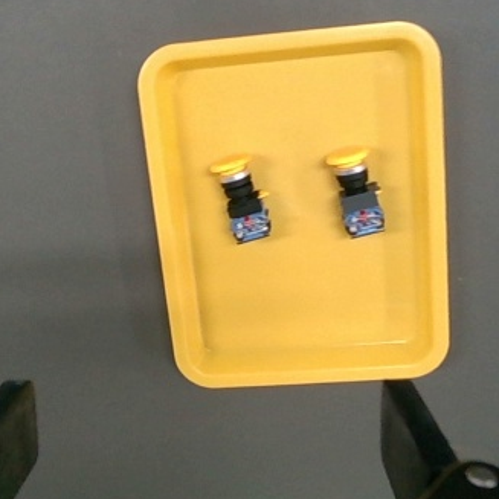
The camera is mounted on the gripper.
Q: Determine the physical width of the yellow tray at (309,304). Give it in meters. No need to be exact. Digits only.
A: 0.26
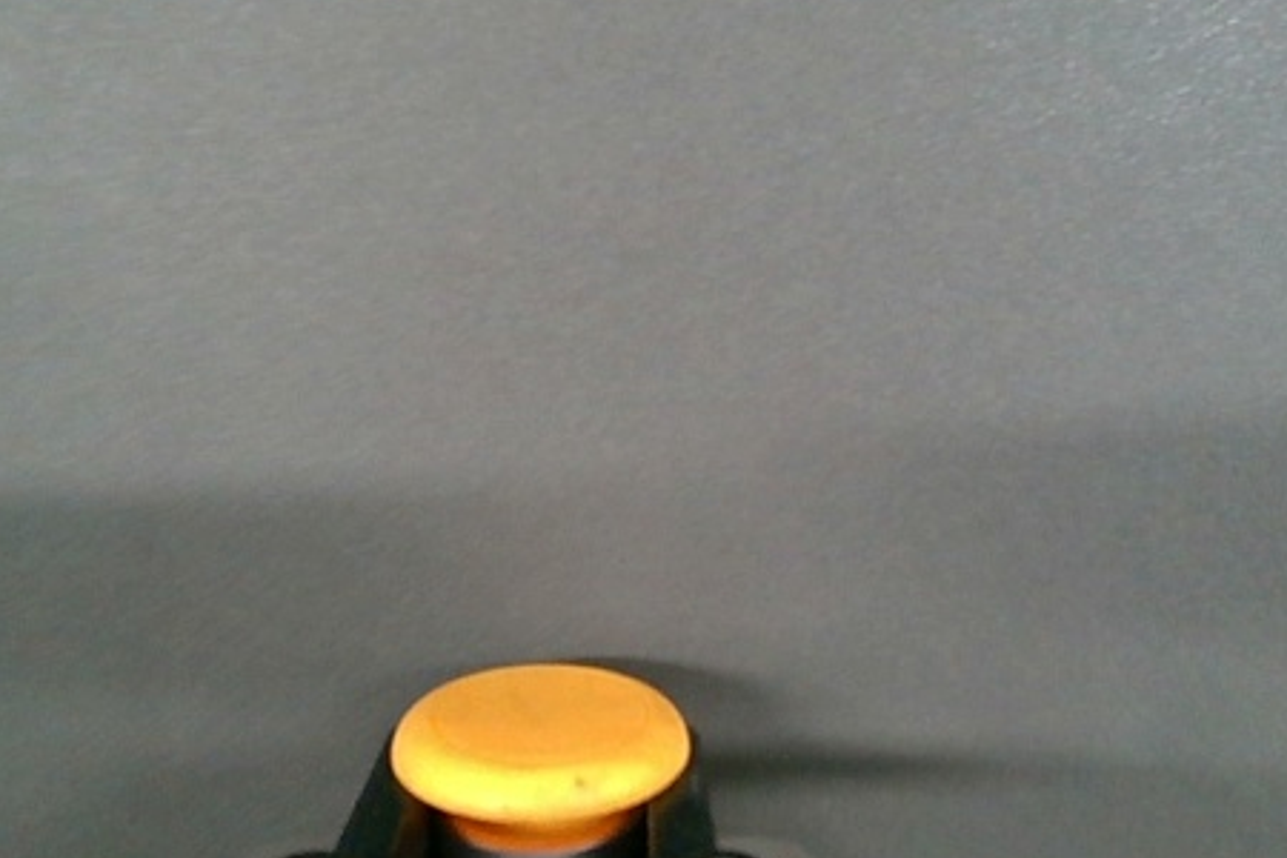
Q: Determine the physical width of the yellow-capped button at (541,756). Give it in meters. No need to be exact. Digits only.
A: 0.04
